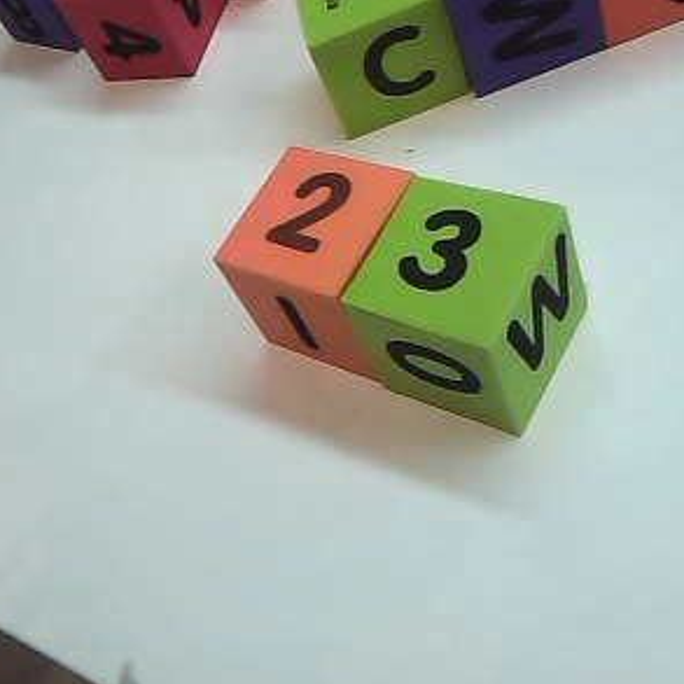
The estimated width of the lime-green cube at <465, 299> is 0.067 m.
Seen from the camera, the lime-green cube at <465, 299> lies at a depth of 0.296 m.
